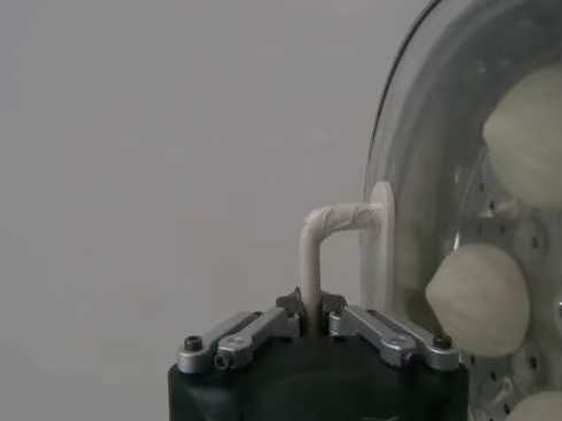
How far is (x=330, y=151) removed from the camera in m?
0.536

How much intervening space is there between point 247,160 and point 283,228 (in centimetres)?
10.6

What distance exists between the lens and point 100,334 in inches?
19.30

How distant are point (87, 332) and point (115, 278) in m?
0.077

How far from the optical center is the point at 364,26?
0.559 meters

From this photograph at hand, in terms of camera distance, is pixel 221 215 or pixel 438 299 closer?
pixel 438 299

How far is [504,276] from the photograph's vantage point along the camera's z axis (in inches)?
9.64

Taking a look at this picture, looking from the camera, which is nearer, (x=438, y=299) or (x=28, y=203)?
(x=438, y=299)

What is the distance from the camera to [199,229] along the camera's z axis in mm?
513

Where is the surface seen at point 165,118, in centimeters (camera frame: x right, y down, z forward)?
(-15.9, -12.6, 51.9)

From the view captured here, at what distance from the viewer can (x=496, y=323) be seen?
241 millimetres

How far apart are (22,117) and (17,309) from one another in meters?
0.247

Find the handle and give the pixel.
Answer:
(323, 236)

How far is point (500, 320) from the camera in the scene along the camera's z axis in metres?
0.243

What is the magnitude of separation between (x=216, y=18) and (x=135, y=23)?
11.3 cm

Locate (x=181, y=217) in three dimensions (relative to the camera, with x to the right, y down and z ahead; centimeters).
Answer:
(-13.4, 1.0, 51.1)

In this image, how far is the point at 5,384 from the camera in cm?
47.3

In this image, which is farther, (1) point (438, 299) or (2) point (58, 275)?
(2) point (58, 275)
